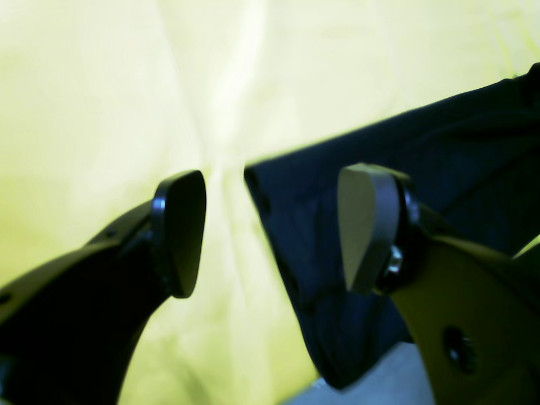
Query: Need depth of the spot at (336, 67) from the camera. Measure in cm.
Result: ~28.2 cm
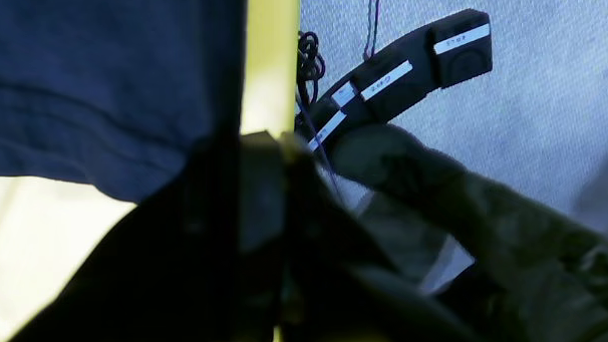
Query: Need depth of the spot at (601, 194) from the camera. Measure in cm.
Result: ~117.8 cm
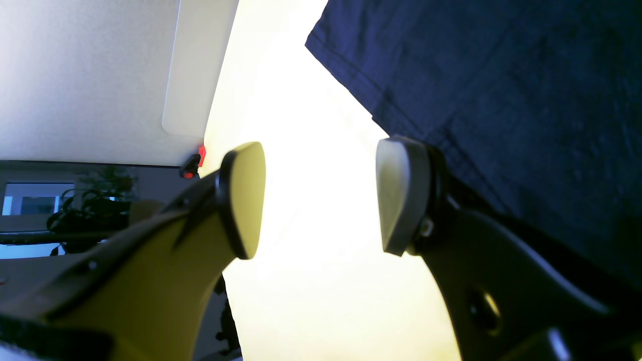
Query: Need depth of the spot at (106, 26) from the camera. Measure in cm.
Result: ~57.1 cm
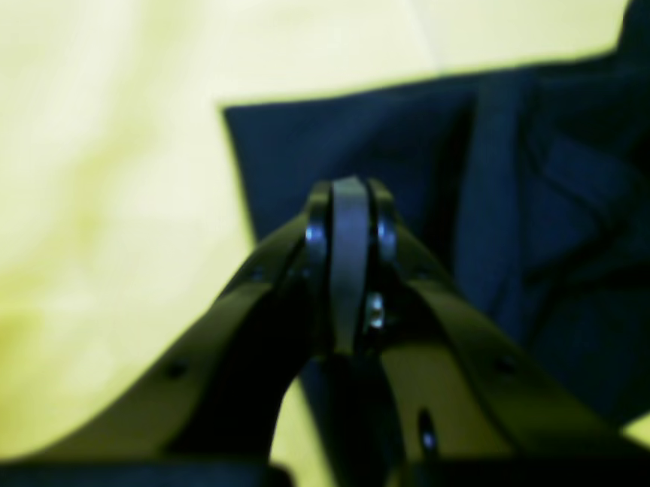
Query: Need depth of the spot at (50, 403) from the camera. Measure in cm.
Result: ~14.3 cm
